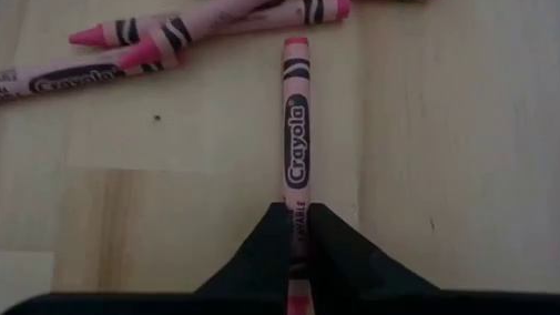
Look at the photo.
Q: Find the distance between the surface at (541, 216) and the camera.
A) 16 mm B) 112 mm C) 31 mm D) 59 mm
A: B)
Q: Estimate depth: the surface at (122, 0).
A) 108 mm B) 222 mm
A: A)
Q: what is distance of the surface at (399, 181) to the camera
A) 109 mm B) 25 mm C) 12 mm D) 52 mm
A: A)
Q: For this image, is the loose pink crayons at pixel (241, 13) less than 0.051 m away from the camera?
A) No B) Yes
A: A)
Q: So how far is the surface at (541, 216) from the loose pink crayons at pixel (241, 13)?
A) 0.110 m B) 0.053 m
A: A)
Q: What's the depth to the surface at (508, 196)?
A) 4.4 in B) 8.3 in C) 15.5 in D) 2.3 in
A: A)
